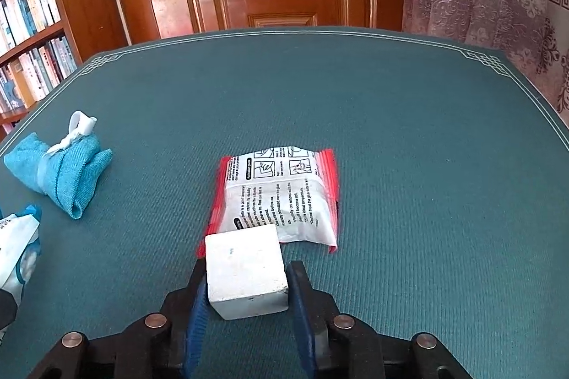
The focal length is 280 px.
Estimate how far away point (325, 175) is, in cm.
14.4
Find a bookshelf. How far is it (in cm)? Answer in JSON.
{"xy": [90, 25], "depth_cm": 60.6}
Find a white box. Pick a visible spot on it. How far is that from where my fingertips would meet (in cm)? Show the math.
Where the fingertips would meet: pixel (250, 271), depth: about 12.9 cm
White box: pixel (246, 271), depth: about 10.6 cm
Ahead = object depth - fingertip depth = 10.6 - 12.9 = -2.3 cm
Right of the fingertips: about -0.2 cm
Down from the fingertips: about -0.7 cm
Distance = sqrt(ahead^2 + right^2 + down^2) = sqrt((-2.3)^2 + (-0.2)^2 + (-0.7)^2) = 2.4 cm
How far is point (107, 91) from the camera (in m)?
0.313
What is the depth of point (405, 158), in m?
0.168
